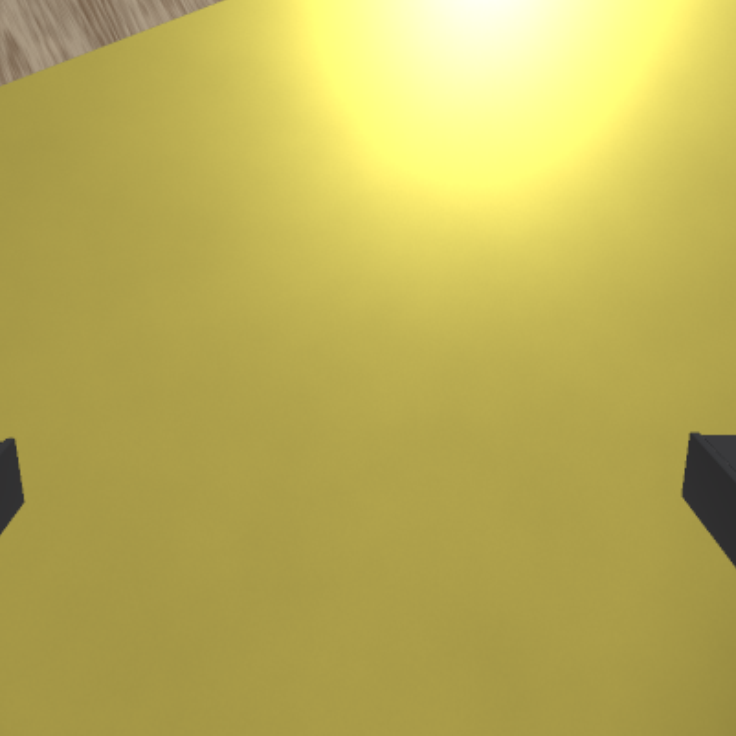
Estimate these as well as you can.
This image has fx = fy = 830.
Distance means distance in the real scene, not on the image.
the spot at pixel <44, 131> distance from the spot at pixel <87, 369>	0.072 m
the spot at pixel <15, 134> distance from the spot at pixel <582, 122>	0.158 m
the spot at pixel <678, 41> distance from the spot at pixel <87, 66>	0.172 m
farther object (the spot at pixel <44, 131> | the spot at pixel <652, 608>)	the spot at pixel <44, 131>
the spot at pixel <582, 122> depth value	0.233 m
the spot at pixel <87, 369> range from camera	0.208 m
